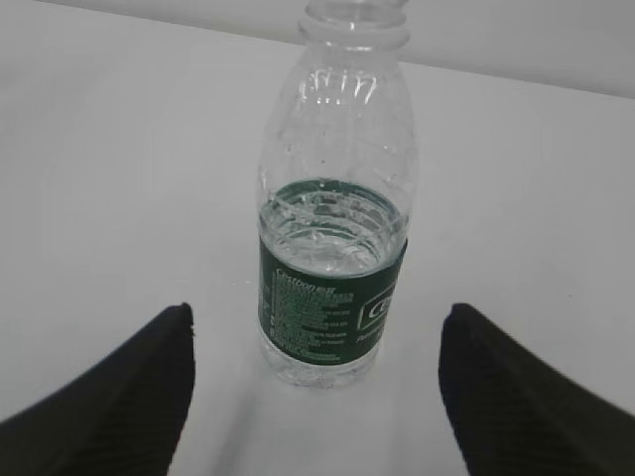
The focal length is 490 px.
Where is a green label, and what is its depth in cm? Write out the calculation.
Pixel: (324, 321)
Opposite edges: (259, 301), (389, 305)
Size in pixels = √((389 - 259)² + (305 - 301)²) = 130 px
True size ≈ 5.4 cm
Distance from the camera = focal length × true size / size in pixels = 490 × 5.4 / 130 = 20.4 cm
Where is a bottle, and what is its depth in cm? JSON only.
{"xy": [338, 168], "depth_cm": 15.9}
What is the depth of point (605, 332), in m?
0.26
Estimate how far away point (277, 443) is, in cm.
20.5
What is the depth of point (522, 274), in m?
0.29
